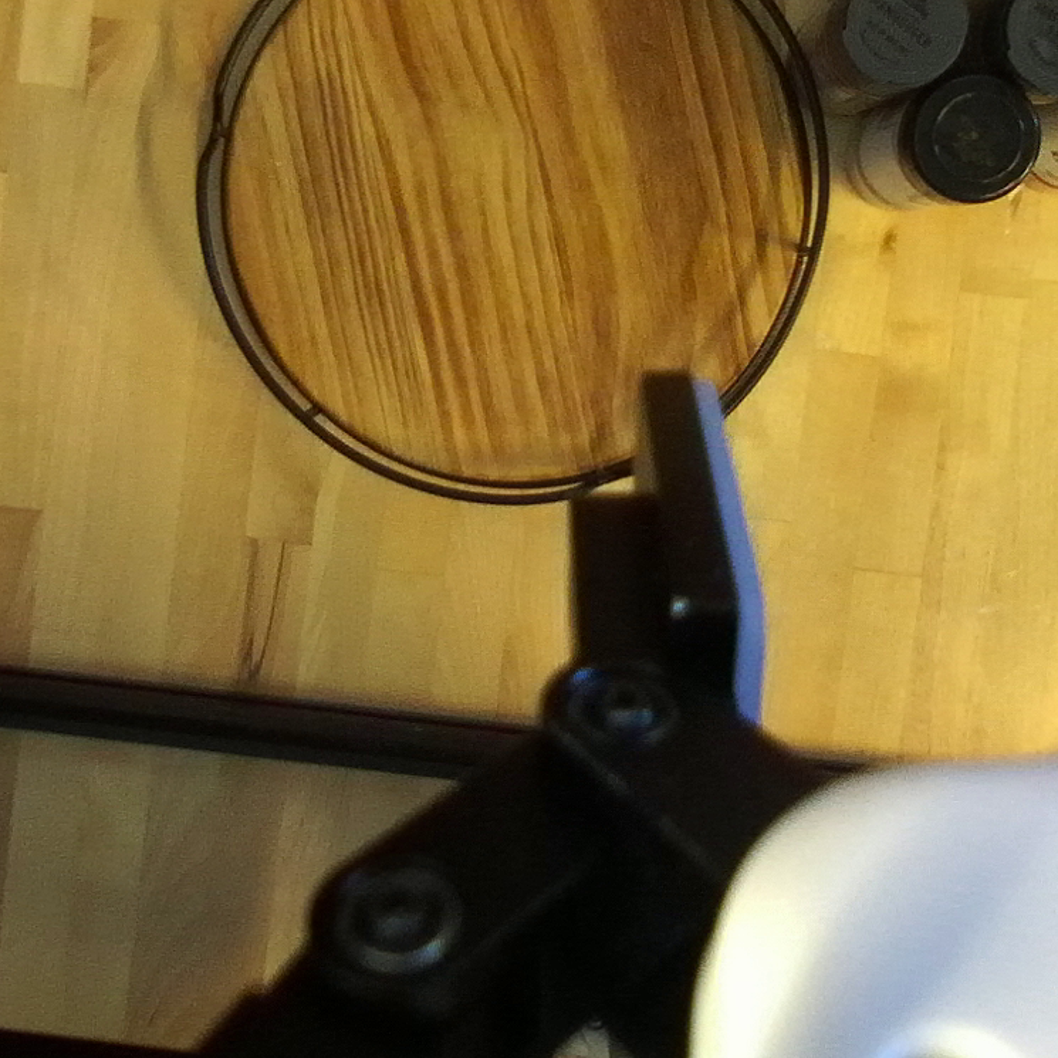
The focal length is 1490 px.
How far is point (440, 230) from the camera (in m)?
0.588
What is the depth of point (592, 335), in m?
0.588
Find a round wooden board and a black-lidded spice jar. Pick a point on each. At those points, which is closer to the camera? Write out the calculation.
Round wooden board: at (514, 192), depth ≈ 58.6 cm
Black-lidded spice jar: at (950, 139), depth ≈ 50.0 cm
Depths: 50.0 < 58.6
Closer to the camera: black-lidded spice jar
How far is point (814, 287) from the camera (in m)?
0.611
